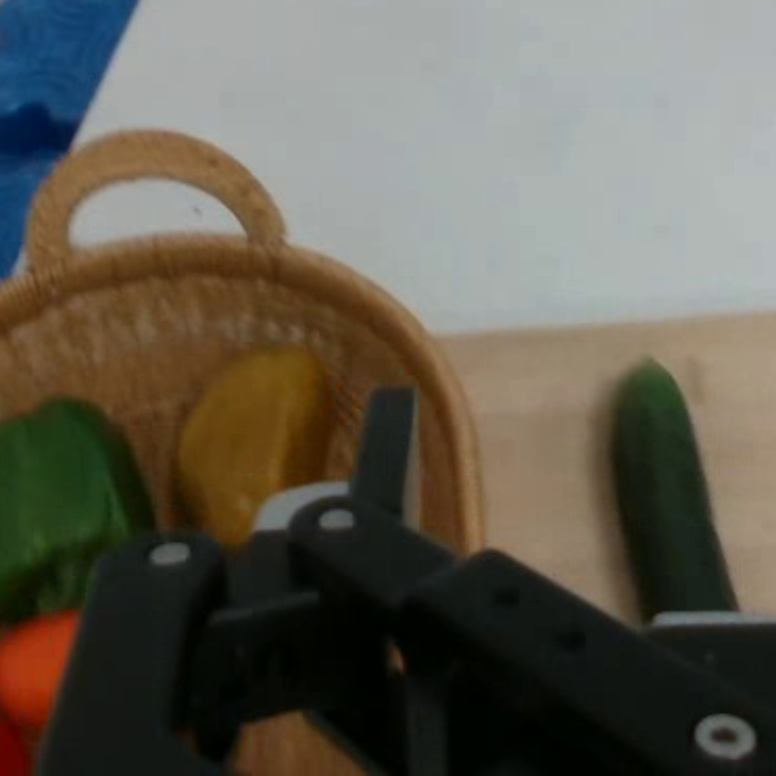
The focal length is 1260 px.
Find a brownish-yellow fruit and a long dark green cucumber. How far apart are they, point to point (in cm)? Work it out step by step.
Brownish-yellow fruit: at (251, 445), depth ≈ 51.0 cm
Long dark green cucumber: at (670, 489), depth ≈ 51.4 cm
Gap across the image ≈ 17.1 cm
Depth gap = 51.4 - 51.0 = 0.4 cm
Total distance = √(gap across the image² + depth gap²) = √(17.1² + 0.4²) = 17.1 cm
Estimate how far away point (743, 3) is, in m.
0.723
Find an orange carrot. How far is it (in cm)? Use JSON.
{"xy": [34, 666], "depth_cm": 48.0}
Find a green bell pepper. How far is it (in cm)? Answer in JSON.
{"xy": [42, 497], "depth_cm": 49.0}
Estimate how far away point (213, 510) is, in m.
0.502
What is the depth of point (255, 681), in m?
0.130
